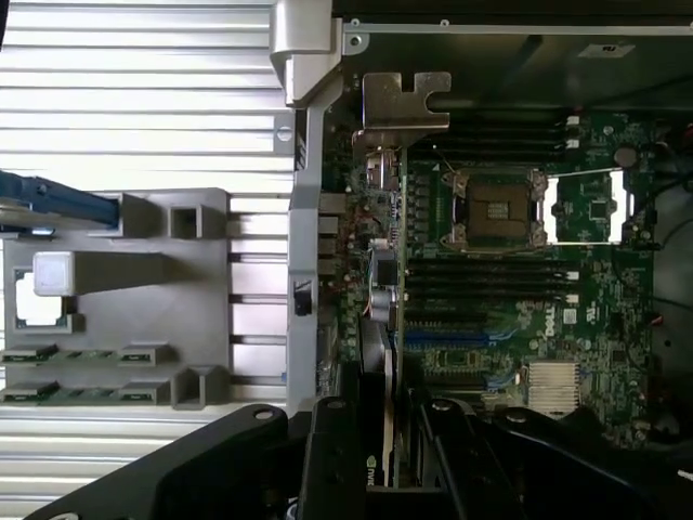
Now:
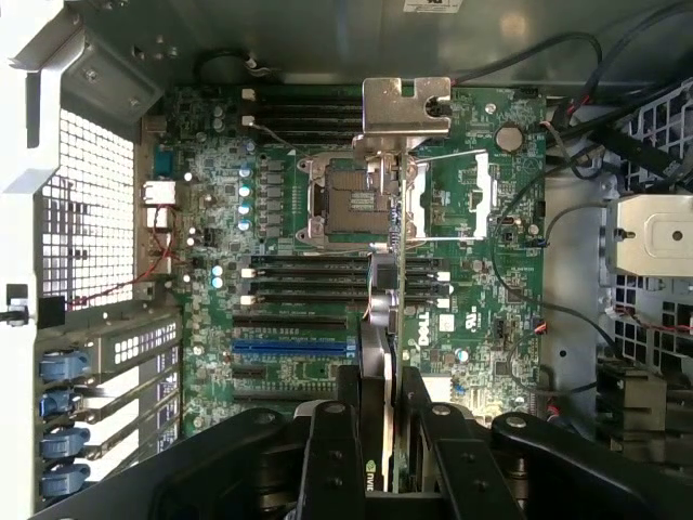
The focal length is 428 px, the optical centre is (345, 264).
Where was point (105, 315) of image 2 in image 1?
hidden
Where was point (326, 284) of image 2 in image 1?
[466, 282]
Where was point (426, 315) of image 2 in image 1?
[552, 310]
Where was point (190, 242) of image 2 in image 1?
[350, 246]
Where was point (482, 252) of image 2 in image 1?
[600, 255]
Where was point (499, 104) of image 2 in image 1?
[616, 126]
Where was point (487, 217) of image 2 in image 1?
[622, 224]
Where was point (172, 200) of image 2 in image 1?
[343, 210]
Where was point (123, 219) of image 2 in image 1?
hidden
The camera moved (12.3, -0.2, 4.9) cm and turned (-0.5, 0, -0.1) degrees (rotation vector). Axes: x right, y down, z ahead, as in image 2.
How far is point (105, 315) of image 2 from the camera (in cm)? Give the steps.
Match in image 1: hidden, so can't triangulate
Estimated depth ≈ 26.6 cm
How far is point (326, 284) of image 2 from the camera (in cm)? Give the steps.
Match in image 1: (466, 282)
Lens distortion: small
Without the rotation = (466, 282) rotated by (0.5, 0, 0.1) degrees = (466, 278)
Disparity in x = 466 - 326 = 140 px
Pixels from centre = 466 - 345 = 121 px
Depth = (focal length · move right - pixels from centre · move ahead) / disparity = (428 · 12.3 - 121 · 4.9) / 140 = (5264.4 - 592.9) / 140 = 4671.5 / 140 = 33.4 cm
